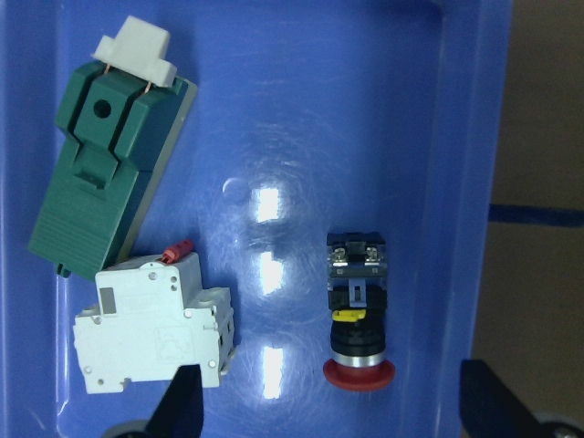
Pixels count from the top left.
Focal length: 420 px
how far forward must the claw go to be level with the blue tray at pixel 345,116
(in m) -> Approx. 0.088 meters.
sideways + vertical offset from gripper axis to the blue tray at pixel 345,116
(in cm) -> 1.5 centimeters to the right, 10.6 centimeters up.
